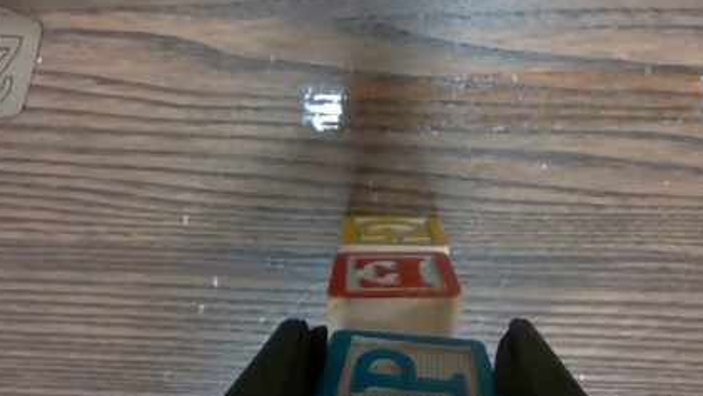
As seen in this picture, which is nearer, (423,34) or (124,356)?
(423,34)

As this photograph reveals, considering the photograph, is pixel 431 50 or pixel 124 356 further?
pixel 124 356

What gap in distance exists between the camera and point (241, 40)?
0.543ft

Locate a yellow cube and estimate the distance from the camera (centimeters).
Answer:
[391, 231], 16.2 centimeters

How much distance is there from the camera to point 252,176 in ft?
0.575

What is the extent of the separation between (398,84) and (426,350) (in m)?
0.096

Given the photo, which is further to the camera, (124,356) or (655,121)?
(124,356)

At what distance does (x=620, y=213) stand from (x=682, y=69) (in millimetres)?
49

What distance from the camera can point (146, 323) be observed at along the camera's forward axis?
189 millimetres

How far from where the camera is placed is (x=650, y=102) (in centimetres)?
16.3

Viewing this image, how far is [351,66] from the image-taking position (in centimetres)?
16.5

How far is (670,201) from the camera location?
17.0 cm

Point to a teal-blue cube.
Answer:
(404, 386)

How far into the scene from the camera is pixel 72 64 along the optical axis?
17.0cm

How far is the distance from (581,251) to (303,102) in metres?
0.103

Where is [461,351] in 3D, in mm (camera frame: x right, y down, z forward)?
(18, 25, 91)

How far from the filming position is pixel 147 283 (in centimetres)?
18.6

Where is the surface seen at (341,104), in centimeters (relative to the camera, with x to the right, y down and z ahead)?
(-0.3, -2.9, 16.8)

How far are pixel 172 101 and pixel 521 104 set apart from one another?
10.9 cm
